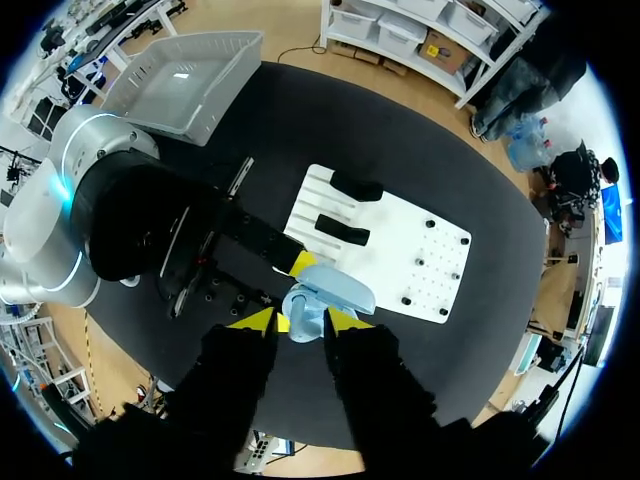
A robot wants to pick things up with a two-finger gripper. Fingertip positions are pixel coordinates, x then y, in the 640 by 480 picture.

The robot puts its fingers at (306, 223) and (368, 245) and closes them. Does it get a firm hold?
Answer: Yes

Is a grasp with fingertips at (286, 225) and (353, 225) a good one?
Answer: No

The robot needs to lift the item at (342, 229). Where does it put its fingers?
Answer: [[333, 247], [344, 216]]

